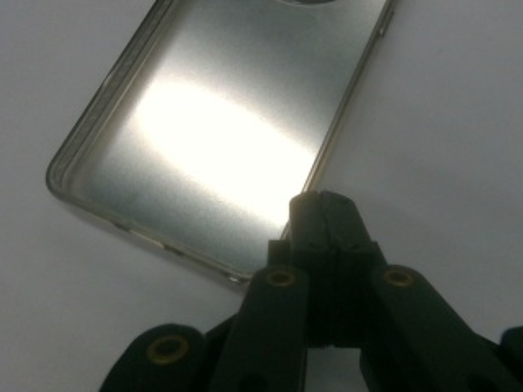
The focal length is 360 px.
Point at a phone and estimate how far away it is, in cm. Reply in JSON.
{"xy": [193, 151], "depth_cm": 12.3}
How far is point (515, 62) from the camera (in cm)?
12.8
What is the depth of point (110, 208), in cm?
11.8
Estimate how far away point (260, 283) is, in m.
0.069
